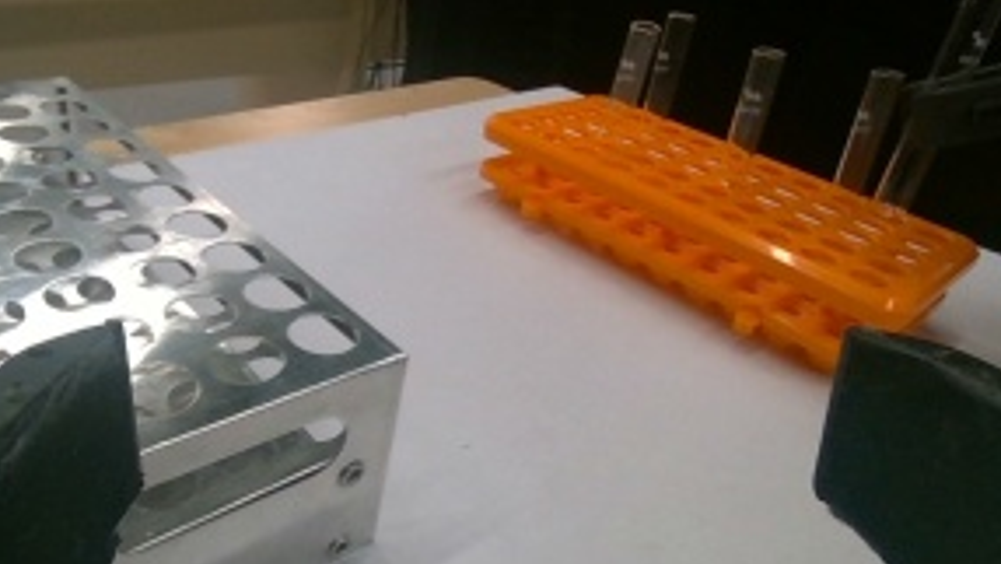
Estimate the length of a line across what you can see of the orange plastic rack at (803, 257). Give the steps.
Physical span ~ 21.7 cm
Edges: (514, 154), (925, 314)
Apparent span = sqrt((925 - 514)**2 + (314 - 154)**2) = 441 px
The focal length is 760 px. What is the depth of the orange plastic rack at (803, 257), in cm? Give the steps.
Distance from the camera = focal length * physical span / apparent span = 760 * 21.7 / 441 = 37.4 cm
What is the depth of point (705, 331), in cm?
37.4
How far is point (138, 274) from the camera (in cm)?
21.3
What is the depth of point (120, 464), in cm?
9.2
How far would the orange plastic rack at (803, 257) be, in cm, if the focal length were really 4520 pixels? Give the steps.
Distance from the camera = focal length * physical span / apparent span = 4520 * 21.7 / 441 = 222.4 cm
